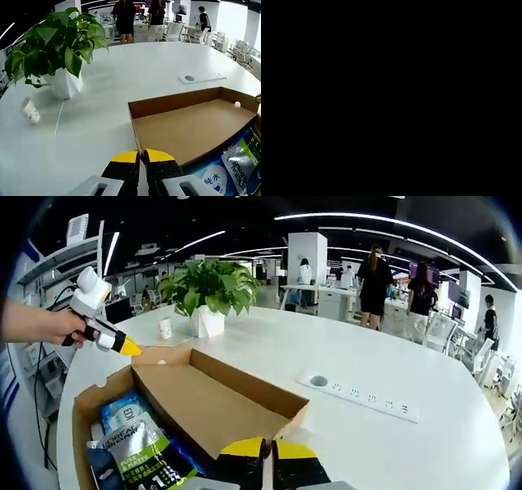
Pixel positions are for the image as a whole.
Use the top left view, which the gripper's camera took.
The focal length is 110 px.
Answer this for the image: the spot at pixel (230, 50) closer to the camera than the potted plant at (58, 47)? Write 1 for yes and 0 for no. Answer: 0
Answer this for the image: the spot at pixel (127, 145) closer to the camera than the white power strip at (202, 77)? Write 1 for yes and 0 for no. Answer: 1
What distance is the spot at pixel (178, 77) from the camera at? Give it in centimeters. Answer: around 41.3 cm
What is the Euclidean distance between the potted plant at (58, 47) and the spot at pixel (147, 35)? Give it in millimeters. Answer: around 2787 mm
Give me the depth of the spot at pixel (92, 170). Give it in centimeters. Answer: around 19.1 cm
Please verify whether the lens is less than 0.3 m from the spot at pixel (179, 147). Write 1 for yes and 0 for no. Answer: 1
